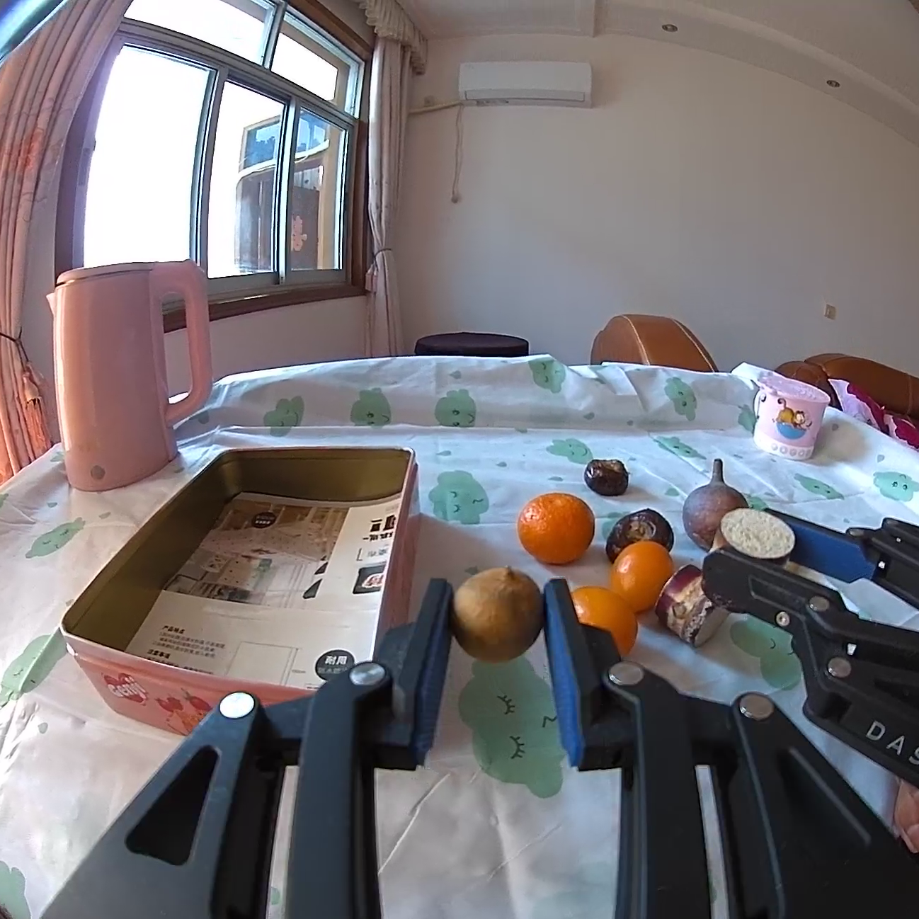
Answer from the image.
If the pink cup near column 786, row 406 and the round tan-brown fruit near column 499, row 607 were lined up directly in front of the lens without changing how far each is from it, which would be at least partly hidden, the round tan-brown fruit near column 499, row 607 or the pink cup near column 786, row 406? the pink cup
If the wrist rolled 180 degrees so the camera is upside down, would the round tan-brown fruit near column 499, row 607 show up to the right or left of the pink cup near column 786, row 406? right
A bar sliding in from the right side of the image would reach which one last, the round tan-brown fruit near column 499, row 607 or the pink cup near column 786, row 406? the round tan-brown fruit
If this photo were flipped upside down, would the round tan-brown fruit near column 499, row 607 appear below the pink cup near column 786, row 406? no
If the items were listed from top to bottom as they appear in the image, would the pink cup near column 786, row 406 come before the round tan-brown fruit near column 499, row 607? yes
